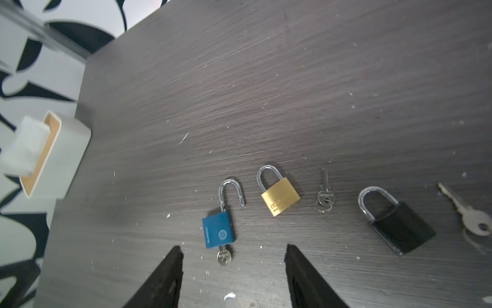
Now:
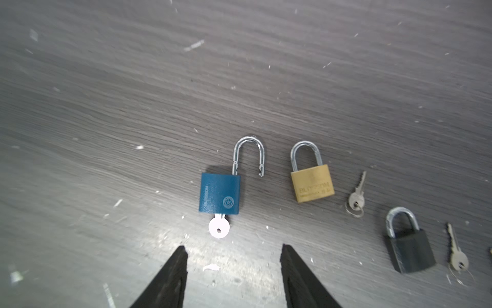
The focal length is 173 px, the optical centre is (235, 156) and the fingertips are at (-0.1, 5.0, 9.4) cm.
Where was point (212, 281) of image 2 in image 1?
out of view
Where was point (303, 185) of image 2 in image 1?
[272, 201]
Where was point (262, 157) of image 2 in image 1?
[239, 191]
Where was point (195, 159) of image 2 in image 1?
[200, 210]
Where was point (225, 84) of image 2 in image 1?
[205, 152]
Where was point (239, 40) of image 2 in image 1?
[206, 121]
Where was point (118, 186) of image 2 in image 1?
[161, 247]
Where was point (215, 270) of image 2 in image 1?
[233, 297]
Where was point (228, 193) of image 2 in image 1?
[221, 227]
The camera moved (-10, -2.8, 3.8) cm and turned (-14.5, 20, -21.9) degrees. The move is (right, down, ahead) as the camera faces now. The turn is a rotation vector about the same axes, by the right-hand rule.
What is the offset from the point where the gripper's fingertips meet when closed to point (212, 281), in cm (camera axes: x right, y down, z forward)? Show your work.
In image 1: out of view, so can't triangulate
Depth by eye: about 16.7 cm
Right of the camera: about -2.2 cm
Down from the camera: about 11.4 cm
Offset = (right, down, depth) - fingertips = (-2.2, 11.4, 16.7) - (-0.1, 5.0, 9.4) = (-2.1, 6.4, 7.3) cm
Between the fingers? no
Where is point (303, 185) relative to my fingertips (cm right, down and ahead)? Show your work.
In image 1: (272, 201)
Lens distortion: small
Without the rotation = (272, 201) rotated by (14.5, -20, 21.9) degrees = (201, 156)
Shift in x = 201 - 303 = -102 px
Pixels from centre = 201 - 235 = -34 px
Depth = (focal length * move right - pixels from centre * move ahead) / shift = (173 * (-10) - (-34) * 3.8) / (-102) = (-1730 - (-129.2)) / (-102) = -1600.8 / (-102) = 15.7 cm
Right of the camera = (x - centre x) * depth / focal length = (303 - 235) * 15.7 / 173 = 6.2 cm
Down from the camera = (y - centre y) * depth / focal length = (185 - 156) * 15.7 / 173 = 2.6 cm
Offset = (right, down, depth) - fingertips = (6.2, 2.6, 15.7) - (-0.1, 5.0, 9.4) = (6.3, -2.4, 6.3) cm
Between the fingers? no
